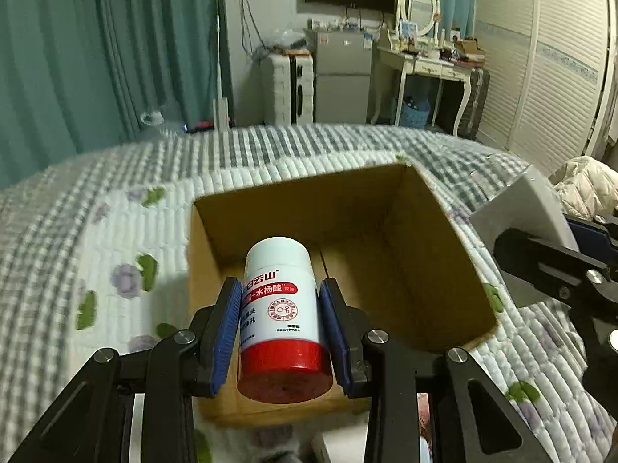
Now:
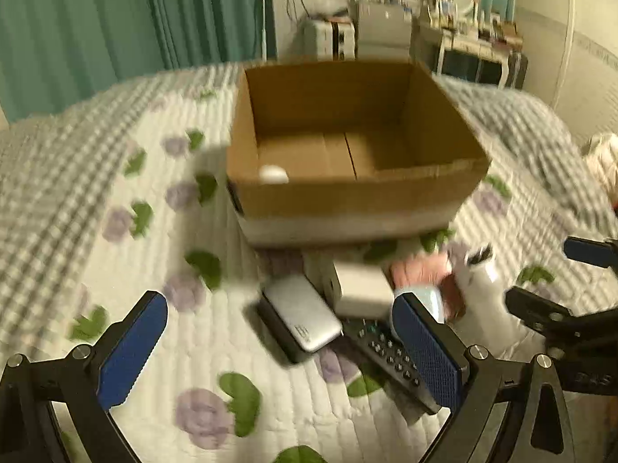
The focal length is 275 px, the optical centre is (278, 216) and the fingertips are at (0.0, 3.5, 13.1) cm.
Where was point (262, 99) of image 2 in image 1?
[221, 231]
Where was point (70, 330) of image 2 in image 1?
out of view
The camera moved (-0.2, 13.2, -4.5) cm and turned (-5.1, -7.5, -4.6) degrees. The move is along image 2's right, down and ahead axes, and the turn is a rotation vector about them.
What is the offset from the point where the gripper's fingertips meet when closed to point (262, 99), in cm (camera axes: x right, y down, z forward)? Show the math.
In image 1: (221, 231)
Lens distortion: too large to triangulate
Estimated depth ≈ 31.2 cm
Right of the camera ≈ -2.0 cm
Down from the camera ≈ -14.3 cm
From the fingertips = (right, down, depth) − fingertips = (-2.0, -14.3, 31.2) − (0.0, 3.5, 13.1) = (-2.0, -17.8, 18.1) cm
Between the fingers? no
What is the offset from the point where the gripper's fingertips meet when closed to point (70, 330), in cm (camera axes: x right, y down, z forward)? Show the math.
In image 1: out of view, so can't triangulate
Estimated depth ≈ 16.0 cm
Right of the camera ≈ -17.0 cm
Down from the camera ≈ 9.2 cm
From the fingertips = (right, down, depth) − fingertips = (-17.0, 9.2, 16.0) − (0.0, 3.5, 13.1) = (-17.0, 5.7, 2.9) cm
Between the fingers? no
